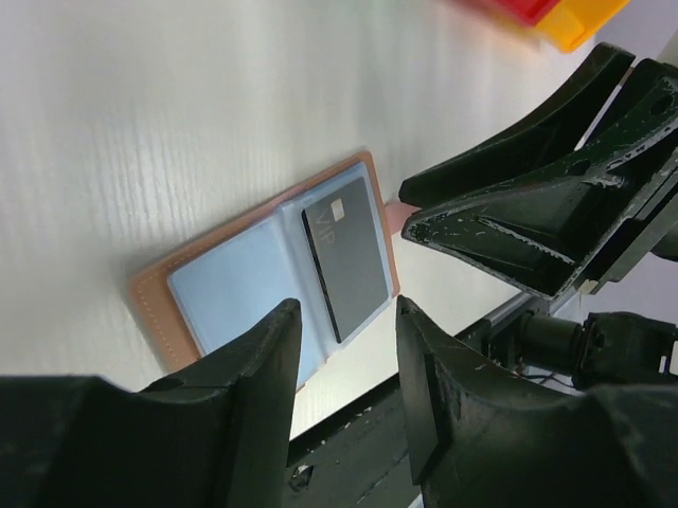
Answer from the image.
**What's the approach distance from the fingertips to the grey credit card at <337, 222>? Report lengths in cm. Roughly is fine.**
Looks like 8 cm.

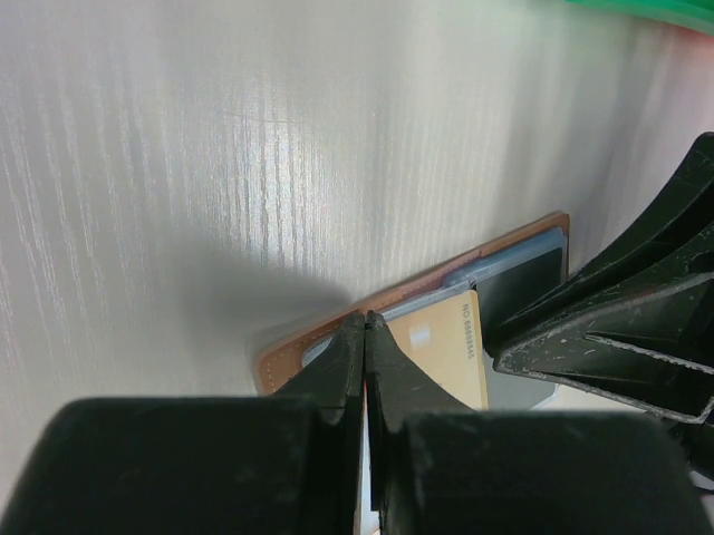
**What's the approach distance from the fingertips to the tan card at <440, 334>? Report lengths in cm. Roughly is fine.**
Looks like 1 cm.

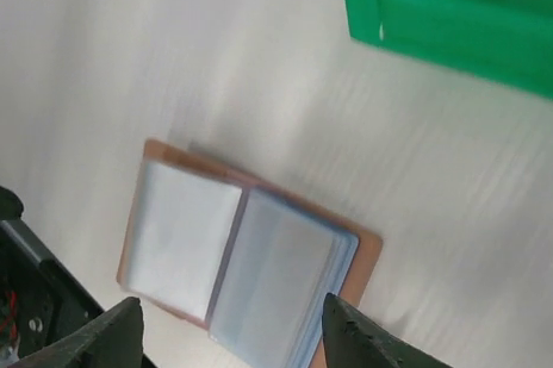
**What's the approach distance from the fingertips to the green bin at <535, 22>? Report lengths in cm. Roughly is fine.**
Looks like 7 cm.

